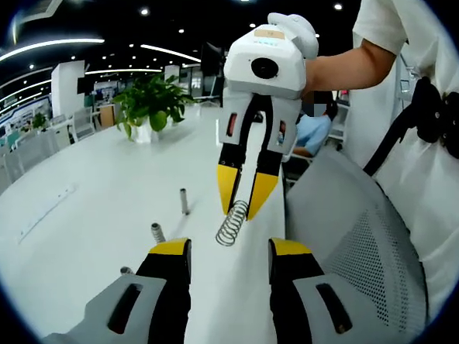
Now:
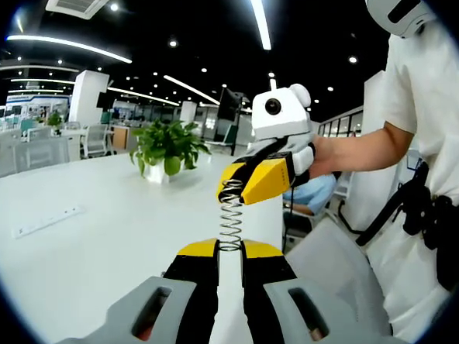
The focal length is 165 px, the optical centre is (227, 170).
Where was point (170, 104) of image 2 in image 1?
[152, 72]
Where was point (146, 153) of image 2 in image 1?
[130, 115]
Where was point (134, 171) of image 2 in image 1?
[122, 138]
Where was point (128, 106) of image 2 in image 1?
[110, 85]
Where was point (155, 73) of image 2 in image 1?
[131, 45]
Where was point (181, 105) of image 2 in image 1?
[164, 71]
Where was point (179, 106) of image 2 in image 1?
[162, 72]
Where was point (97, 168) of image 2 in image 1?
[86, 146]
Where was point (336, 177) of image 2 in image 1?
[331, 118]
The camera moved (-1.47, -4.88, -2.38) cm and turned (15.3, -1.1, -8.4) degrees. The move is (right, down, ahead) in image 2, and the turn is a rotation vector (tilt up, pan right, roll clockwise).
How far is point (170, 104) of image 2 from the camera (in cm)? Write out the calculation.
In image 1: (152, 72)
Lens distortion: too large to triangulate
Depth ~ 548.5 cm
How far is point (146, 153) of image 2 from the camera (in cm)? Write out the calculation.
In image 1: (130, 115)
Lens distortion: too large to triangulate
Depth ~ 64.8 cm
